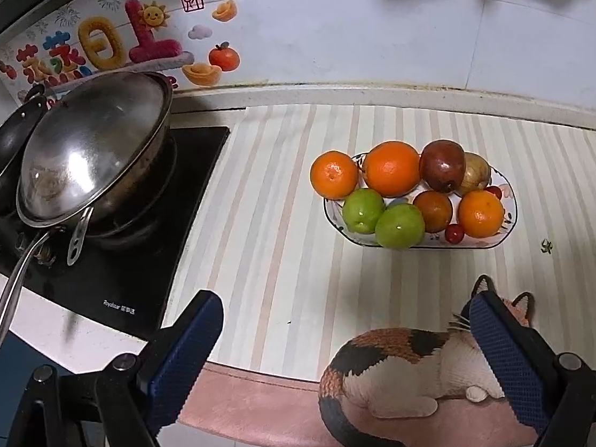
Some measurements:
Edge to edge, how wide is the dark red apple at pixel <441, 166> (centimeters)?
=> 5.8 centimeters
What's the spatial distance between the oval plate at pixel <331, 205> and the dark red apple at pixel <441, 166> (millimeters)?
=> 159 millimeters
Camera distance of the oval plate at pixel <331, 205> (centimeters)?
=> 45.2 centimeters
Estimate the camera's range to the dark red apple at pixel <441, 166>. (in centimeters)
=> 38.5 centimeters
